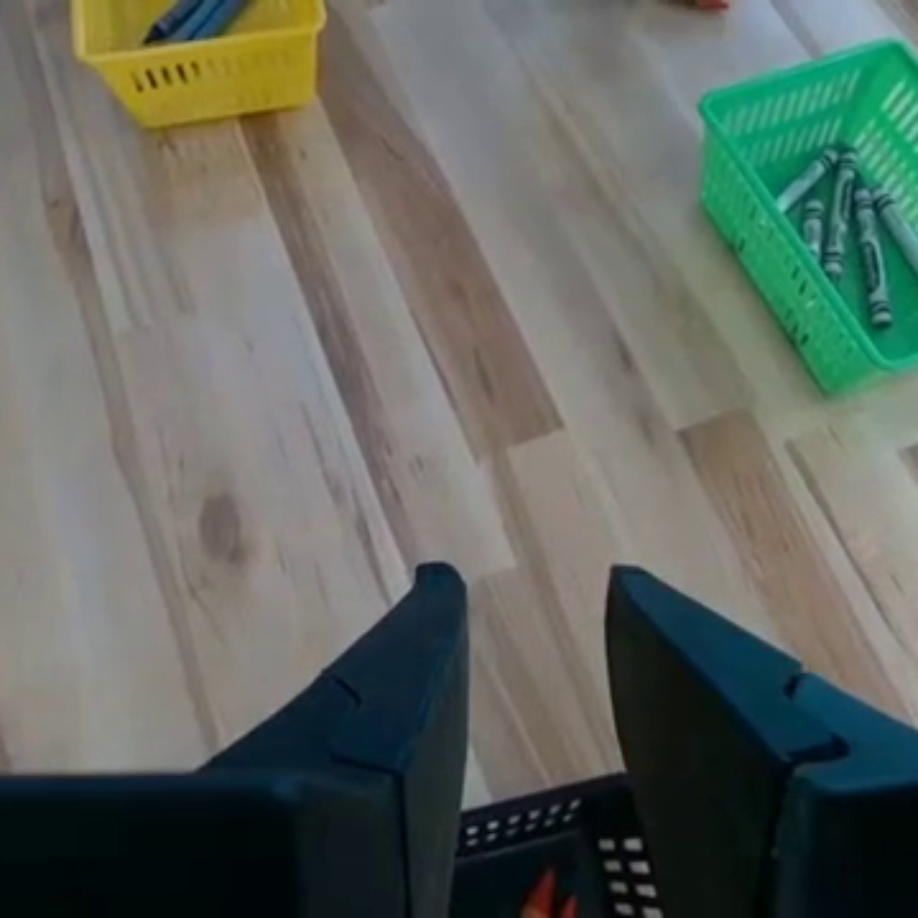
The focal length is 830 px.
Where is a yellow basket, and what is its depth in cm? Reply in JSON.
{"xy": [246, 72], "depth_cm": 39.7}
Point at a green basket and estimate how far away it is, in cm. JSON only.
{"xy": [865, 100], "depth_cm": 40.6}
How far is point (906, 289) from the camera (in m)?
0.397
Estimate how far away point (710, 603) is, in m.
0.340
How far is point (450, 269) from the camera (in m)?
0.397
